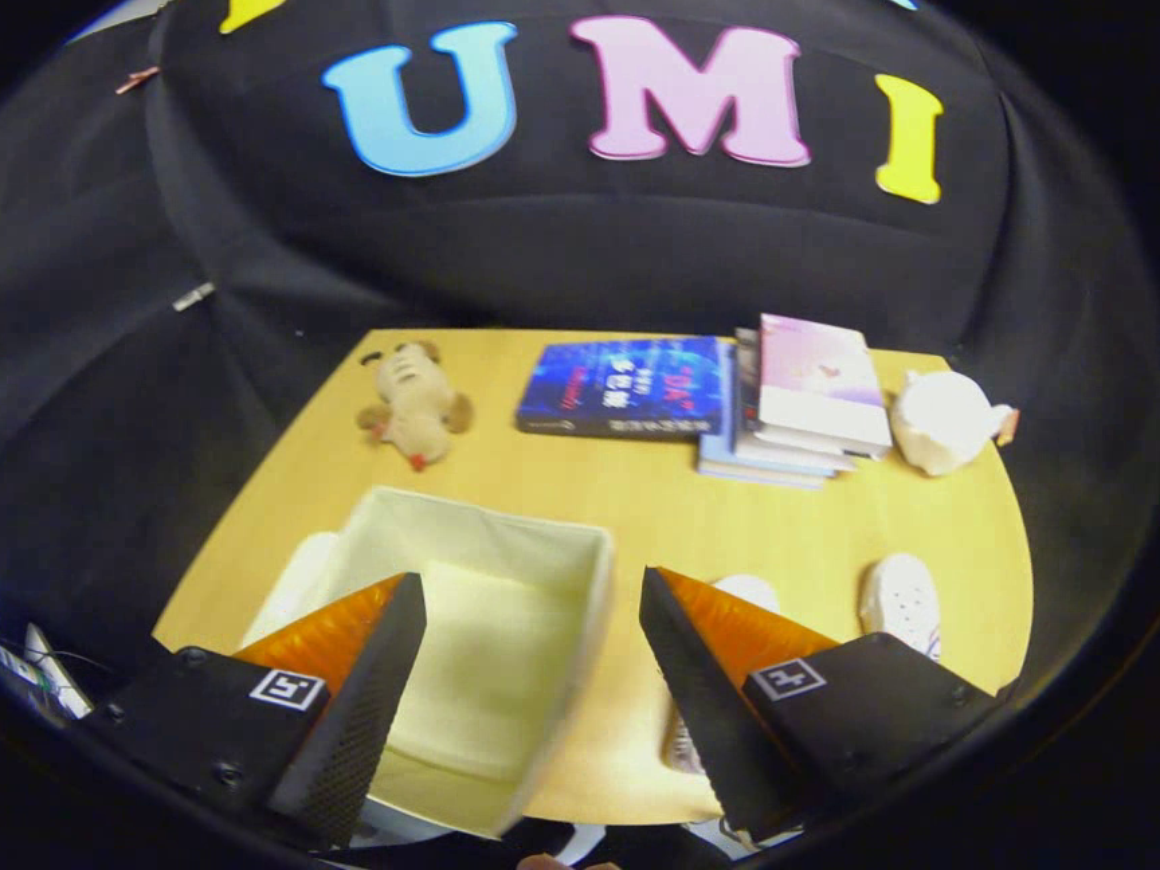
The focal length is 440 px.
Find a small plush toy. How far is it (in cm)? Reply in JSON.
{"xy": [423, 411], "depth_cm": 58.2}
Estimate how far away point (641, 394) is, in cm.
54.0
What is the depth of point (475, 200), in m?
0.67
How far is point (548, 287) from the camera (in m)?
0.77
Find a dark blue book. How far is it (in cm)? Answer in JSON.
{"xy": [620, 388], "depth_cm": 55.8}
